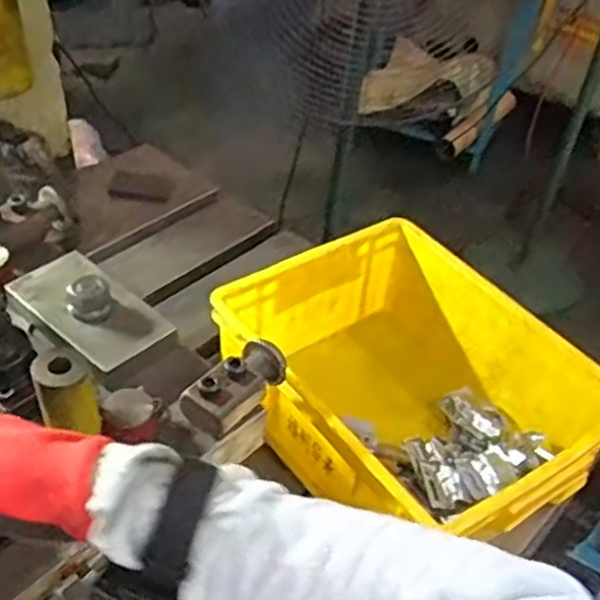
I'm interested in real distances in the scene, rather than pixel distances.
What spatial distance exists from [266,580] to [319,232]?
1976 mm

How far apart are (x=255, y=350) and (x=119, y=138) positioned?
66.55 inches

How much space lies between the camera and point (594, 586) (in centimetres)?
101.0

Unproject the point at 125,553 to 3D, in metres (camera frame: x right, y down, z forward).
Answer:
(-0.085, 0.124, 0.344)

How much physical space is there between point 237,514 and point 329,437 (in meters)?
0.29

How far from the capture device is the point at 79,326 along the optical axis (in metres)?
0.65

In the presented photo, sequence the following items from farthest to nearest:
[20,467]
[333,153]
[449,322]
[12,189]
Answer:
1. [333,153]
2. [12,189]
3. [449,322]
4. [20,467]

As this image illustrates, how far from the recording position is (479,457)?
690mm

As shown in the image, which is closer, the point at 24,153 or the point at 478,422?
the point at 478,422

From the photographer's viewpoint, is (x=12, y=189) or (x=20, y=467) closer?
(x=20, y=467)

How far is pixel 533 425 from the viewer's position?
77.7 centimetres

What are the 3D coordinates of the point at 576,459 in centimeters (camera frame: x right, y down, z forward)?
(23.8, 13.9, 63.2)

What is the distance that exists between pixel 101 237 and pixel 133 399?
1.555 feet

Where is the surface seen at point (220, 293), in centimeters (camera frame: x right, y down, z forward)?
(-7.9, -0.4, 73.2)

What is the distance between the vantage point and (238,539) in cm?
33.5

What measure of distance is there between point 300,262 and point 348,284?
0.260 feet

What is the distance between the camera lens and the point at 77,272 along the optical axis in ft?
2.34

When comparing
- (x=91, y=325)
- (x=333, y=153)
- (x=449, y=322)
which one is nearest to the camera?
(x=91, y=325)

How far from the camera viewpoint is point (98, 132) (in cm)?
216.6

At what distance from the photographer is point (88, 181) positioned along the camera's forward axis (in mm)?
1132

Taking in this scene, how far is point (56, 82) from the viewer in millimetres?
1026

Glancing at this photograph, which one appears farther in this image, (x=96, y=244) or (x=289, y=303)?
(x=96, y=244)

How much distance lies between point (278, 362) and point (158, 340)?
0.11 metres
